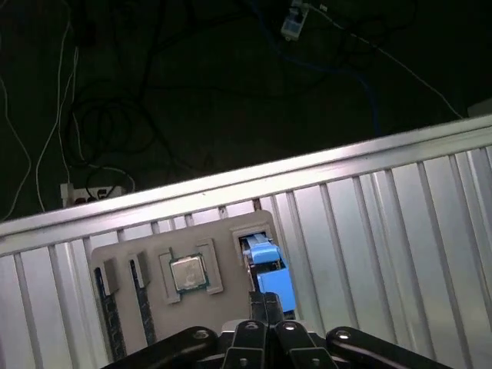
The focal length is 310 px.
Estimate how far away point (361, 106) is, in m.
1.206
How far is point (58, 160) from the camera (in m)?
1.179
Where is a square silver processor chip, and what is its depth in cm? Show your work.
Pixel: (188, 272)
Edges: (184, 258), (192, 289)
Apparent size = √((192 − 184)² + (289 − 258)²) = 32 px
Physical size ≈ 3.5 cm
Depth = focal length × physical size ÷ apparent size = 310 × 3.5 ÷ 32 = 33.9 cm
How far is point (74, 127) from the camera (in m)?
1.185
